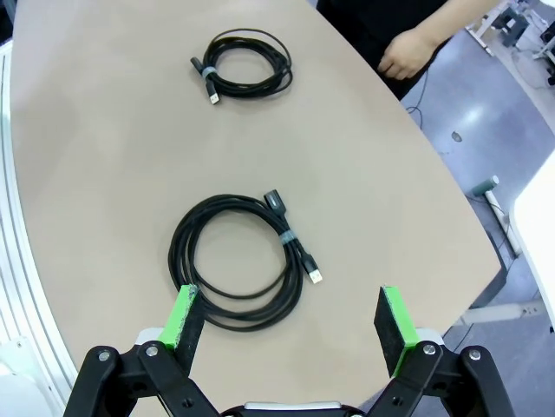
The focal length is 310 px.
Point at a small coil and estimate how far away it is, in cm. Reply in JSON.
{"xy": [244, 65], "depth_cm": 45.4}
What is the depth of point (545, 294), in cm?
44.1
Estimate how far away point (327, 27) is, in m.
0.521
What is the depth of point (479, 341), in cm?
128.6
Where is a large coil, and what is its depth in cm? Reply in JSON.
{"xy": [238, 274], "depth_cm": 35.5}
